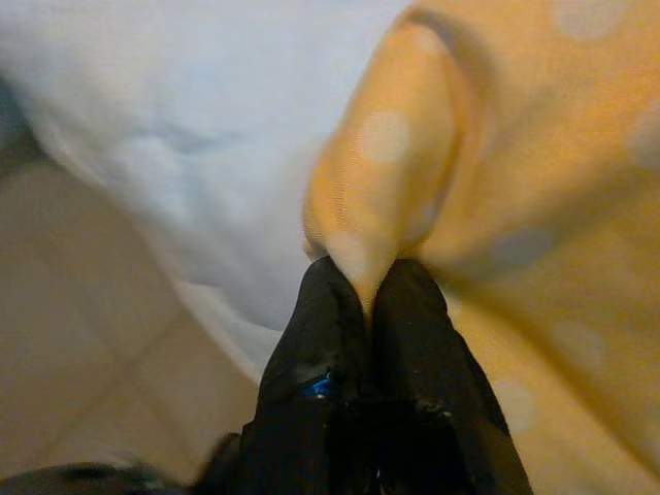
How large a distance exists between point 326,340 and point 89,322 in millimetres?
1030

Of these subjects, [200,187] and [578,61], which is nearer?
[578,61]

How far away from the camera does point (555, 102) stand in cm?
7.1

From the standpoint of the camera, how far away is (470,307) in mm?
90

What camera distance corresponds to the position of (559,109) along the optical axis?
7.1cm

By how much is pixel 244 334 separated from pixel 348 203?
22.9cm

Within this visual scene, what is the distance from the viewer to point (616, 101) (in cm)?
6.7

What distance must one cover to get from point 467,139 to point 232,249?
7.87 inches

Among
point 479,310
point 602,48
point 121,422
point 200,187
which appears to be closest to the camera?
point 602,48

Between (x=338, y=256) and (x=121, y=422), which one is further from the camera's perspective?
(x=121, y=422)

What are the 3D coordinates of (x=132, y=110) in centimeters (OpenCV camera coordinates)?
(-14.3, -9.8, 30.4)

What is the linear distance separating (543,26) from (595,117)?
18 mm

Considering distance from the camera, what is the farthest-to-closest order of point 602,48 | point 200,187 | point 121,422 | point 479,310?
point 121,422 > point 200,187 > point 479,310 > point 602,48

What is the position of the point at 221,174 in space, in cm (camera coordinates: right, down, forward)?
(-6.7, -4.4, 26.0)

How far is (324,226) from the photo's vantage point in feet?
0.257

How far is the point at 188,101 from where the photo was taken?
280 millimetres

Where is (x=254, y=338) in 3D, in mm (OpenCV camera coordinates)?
(-50, 62, 278)

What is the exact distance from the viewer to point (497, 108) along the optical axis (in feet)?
0.252

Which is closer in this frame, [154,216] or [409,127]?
[409,127]

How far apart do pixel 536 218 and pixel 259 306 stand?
0.203 m

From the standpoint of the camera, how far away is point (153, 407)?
34.05 inches

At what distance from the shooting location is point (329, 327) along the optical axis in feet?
0.216
